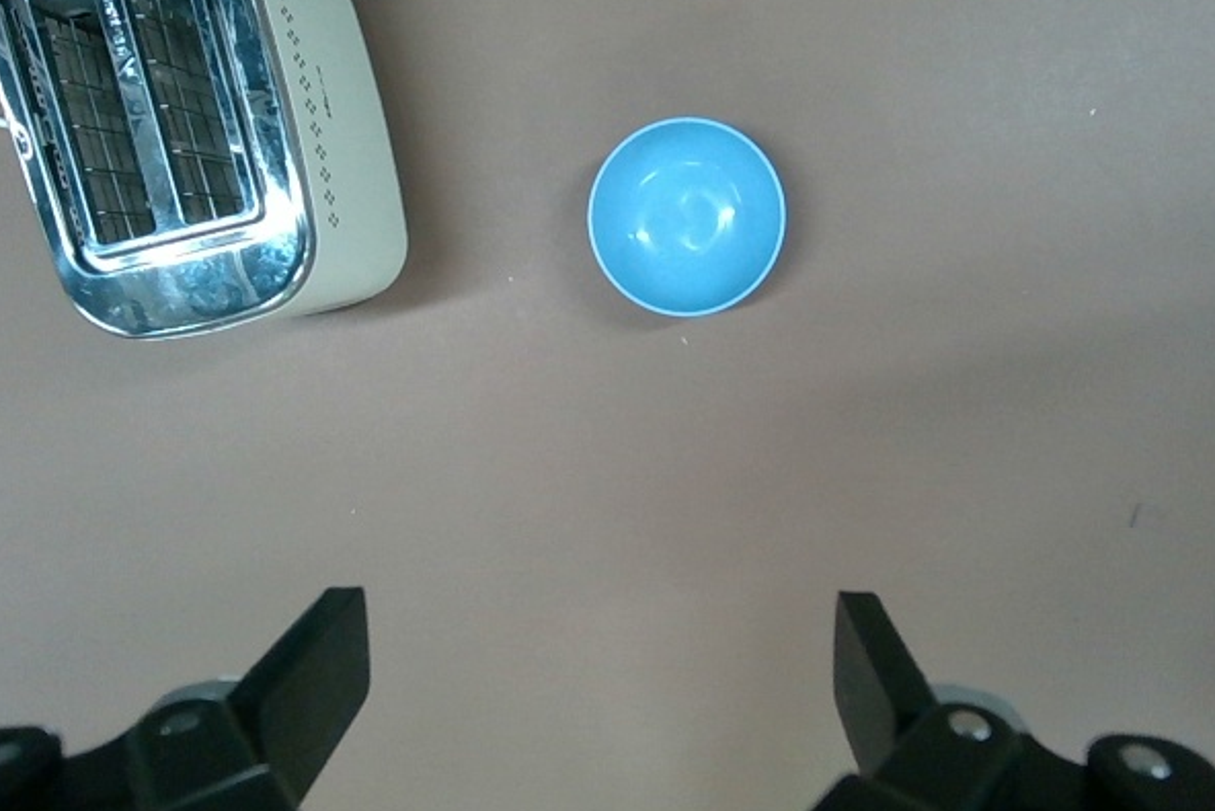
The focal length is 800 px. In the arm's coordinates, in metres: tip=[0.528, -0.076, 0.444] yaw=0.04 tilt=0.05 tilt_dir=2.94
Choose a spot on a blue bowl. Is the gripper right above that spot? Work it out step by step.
Blue bowl: pixel (688, 202)
Going straight down, the gripper lands at: (666, 376)
Error right in the picture ≈ 0.018 m
Error up in the picture ≈ 0.129 m
Picture right, in the arm's axes = (cos(yaw), sin(yaw)) = (cos(0.04), sin(0.04)) = (0.999, 0.040)
Picture up, in the arm's axes = (-sin(yaw), cos(yaw)) = (-0.040, 0.999)
Move = error right * picture right + error up * picture up = 0.018 * (0.999, 0.040) + 0.129 * (-0.040, 0.999) = (0.013, 0.130) m
Target = tip + move = (0.528, -0.076) + (0.013, 0.130) = (0.541, 0.054) m
Distance to move = sqrt(0.013^2 + 0.130^2) = 0.131 m
Lined up (within 0.02 m)? 0.131 >= 0.02, so no
